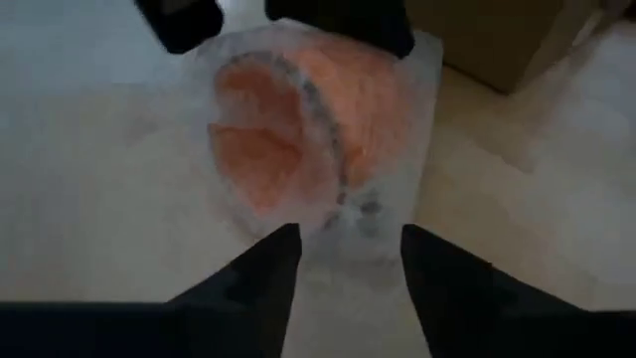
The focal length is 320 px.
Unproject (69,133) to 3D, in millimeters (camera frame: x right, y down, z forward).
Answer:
(-200, -37, 256)

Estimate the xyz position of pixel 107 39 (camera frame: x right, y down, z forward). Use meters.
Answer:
(-0.238, -0.159, 0.361)

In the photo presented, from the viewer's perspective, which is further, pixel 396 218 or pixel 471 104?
pixel 471 104

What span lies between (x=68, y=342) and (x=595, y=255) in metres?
0.22

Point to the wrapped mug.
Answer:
(299, 130)

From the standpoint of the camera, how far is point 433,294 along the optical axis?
0.267 feet

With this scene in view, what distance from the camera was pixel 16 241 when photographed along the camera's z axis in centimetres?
18.7

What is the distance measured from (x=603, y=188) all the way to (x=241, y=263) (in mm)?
227

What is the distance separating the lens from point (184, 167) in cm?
22.3

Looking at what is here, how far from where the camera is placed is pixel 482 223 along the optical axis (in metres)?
0.18

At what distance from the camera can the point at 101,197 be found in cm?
20.8

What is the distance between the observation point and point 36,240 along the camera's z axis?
18.7 centimetres

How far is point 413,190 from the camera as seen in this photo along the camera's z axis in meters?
0.20

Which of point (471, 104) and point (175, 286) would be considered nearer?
point (175, 286)

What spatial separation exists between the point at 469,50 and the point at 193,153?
0.790ft

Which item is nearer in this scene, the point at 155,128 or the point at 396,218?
the point at 396,218

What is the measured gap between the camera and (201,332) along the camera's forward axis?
0.124 feet

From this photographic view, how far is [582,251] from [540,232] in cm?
2.0
